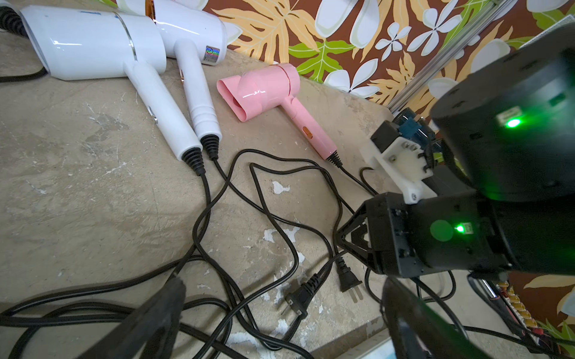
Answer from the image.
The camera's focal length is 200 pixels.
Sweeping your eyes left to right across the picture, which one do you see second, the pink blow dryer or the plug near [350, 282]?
The plug.
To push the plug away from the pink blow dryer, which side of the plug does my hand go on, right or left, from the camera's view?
Left.
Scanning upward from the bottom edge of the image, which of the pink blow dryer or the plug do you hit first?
The plug.
